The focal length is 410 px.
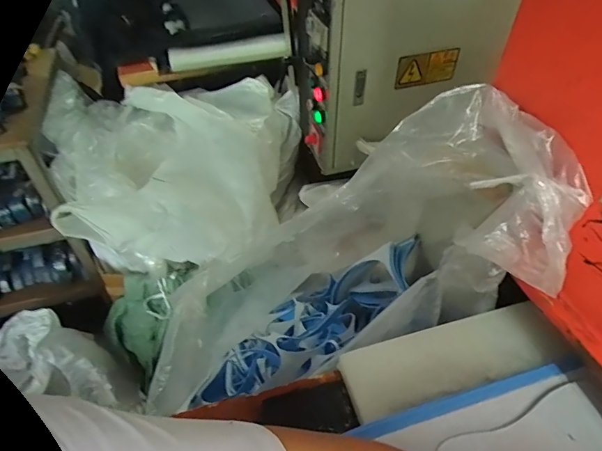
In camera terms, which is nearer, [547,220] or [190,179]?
[547,220]

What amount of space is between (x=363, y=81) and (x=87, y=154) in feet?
2.30

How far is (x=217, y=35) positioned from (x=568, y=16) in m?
0.96

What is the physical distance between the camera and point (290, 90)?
1.23m

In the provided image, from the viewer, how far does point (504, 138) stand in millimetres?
480

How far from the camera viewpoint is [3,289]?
4.112 ft

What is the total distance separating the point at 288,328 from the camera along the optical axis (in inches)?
34.35

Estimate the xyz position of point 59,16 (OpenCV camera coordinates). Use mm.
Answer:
(-897, -778, 1509)

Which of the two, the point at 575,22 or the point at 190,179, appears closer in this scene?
the point at 575,22

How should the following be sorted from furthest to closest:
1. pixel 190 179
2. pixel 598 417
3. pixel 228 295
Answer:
pixel 190 179, pixel 228 295, pixel 598 417

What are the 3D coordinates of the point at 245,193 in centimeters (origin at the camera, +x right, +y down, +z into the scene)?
(-15.3, -8.8, 112.3)

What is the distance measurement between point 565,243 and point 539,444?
0.759 ft

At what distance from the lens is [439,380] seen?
1.758 feet

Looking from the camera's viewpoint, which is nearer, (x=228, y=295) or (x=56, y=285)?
(x=228, y=295)

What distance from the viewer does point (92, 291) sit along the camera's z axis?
124.3 centimetres

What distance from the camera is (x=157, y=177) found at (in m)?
1.02

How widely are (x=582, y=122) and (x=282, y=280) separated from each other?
0.57 m

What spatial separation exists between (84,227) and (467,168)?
835 millimetres

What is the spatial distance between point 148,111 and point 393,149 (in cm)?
82.2

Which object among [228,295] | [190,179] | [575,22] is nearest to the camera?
[575,22]

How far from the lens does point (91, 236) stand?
3.157 ft

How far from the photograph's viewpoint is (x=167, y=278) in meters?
1.10

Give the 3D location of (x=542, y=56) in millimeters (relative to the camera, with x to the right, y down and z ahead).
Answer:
(281, -197, 473)
